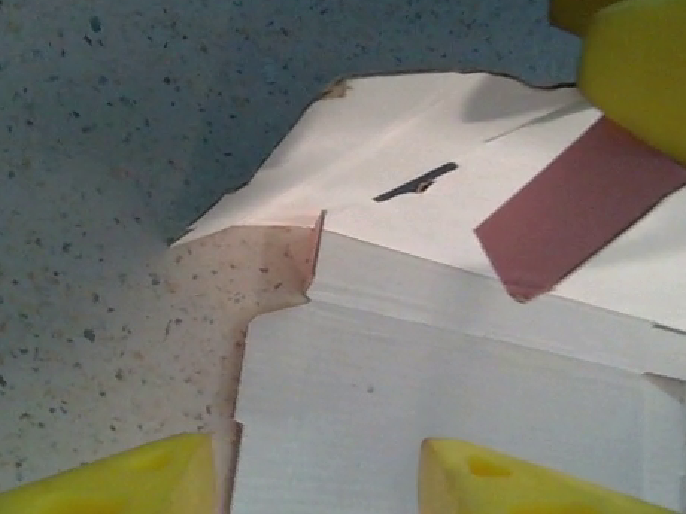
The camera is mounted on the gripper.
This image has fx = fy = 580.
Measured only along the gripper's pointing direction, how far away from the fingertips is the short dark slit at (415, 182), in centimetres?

8.6 centimeters more.

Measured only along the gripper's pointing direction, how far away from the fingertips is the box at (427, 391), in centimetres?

11.7 centimeters more.

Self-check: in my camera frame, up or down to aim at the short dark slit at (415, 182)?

It has to go up to point at the short dark slit at (415, 182).

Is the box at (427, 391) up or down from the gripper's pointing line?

In the gripper frame, pointing straight at the box at (427, 391) requires the gripper to move down.

